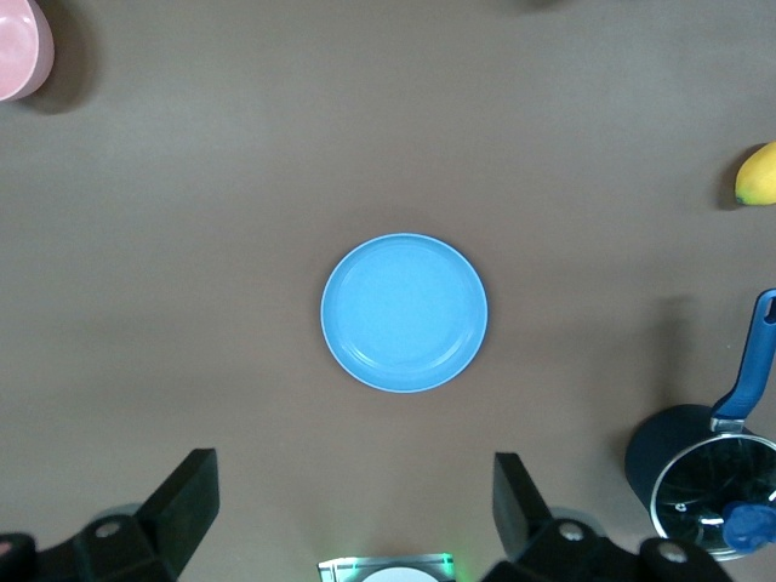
> Distance of the pink plate @ (26,33) from the lens? Answer in a sentence.
The distance between the lens and the pink plate @ (26,33) is 50.6 cm.
> Distance of the blue plate @ (405,303) from the lens? Answer in a sentence.
The distance between the lens and the blue plate @ (405,303) is 56.9 cm.
> I'm curious how wide the blue plate @ (405,303) is. Answer in a sentence.
Measured across, the blue plate @ (405,303) comes to 19.7 cm.
